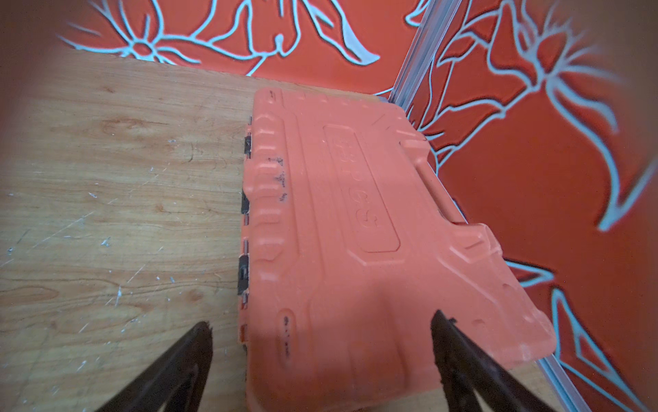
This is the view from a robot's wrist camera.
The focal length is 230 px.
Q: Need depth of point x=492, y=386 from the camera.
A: It's 6.5 cm away.
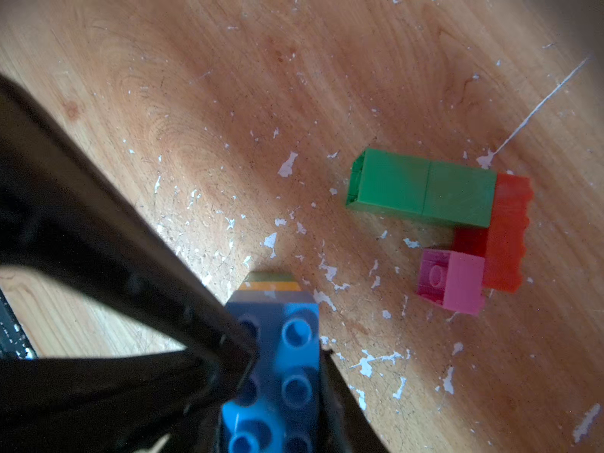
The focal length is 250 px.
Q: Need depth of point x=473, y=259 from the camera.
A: It's 15.9 cm away.
